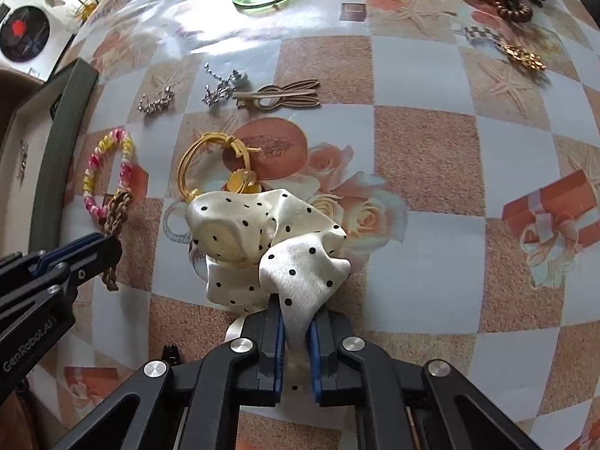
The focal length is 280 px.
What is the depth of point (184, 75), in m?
0.195
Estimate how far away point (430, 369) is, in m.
0.065
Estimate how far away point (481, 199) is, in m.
0.132
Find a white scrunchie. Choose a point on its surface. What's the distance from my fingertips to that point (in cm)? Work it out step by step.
Where the fingertips would meet: at (296, 298), depth: about 12.9 cm
White scrunchie: at (267, 243), depth: about 11.7 cm
Forward = object depth - fingertip depth = 11.7 - 12.9 = -1.2 cm
Right of the fingertips: about -1.2 cm
Down from the fingertips: about -2.7 cm
Total distance = sqrt(forward^2 + right^2 + down^2) = sqrt((-1.2)^2 + (-1.2)^2 + (-2.7)^2) = 3.2 cm
